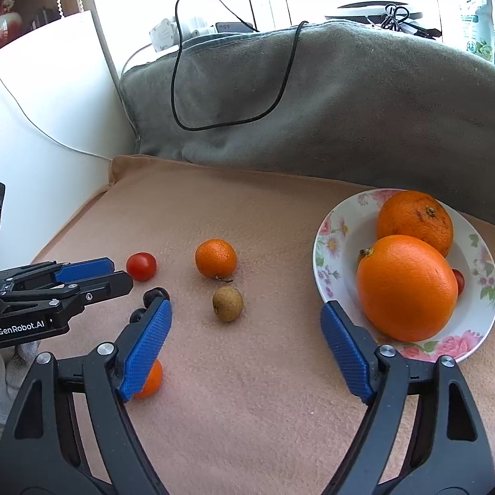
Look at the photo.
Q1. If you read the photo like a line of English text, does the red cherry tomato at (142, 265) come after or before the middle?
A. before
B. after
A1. A

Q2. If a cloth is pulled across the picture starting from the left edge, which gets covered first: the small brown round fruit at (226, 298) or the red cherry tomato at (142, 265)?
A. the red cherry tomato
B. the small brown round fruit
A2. A

